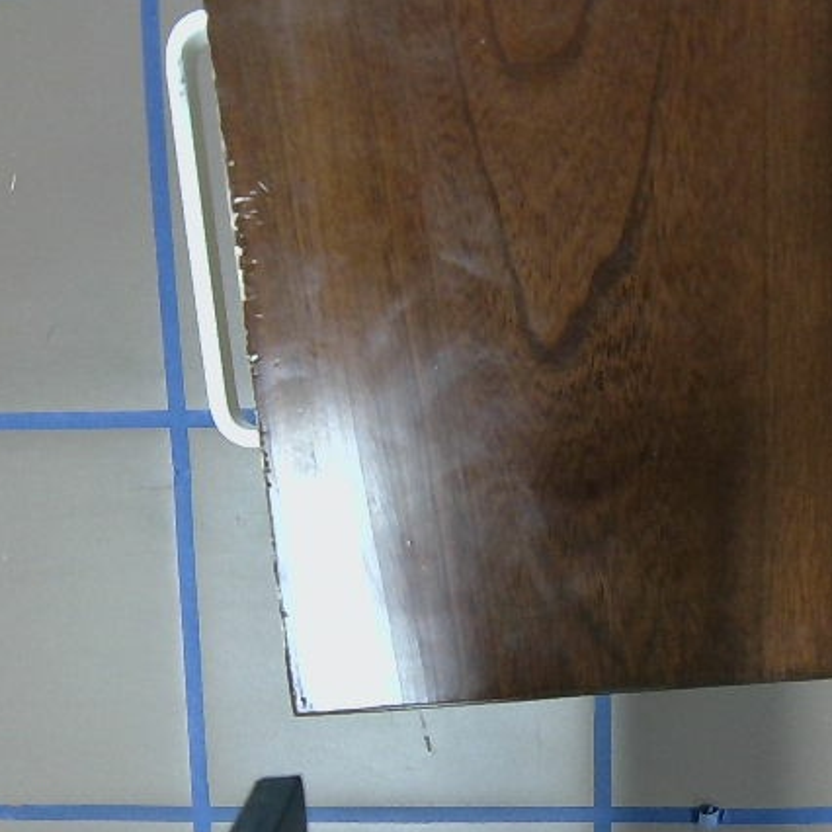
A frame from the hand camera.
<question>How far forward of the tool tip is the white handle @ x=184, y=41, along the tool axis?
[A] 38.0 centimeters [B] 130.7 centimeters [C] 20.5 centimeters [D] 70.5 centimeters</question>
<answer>[C]</answer>
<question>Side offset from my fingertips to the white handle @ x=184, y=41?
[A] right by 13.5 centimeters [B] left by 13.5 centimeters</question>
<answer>[B]</answer>
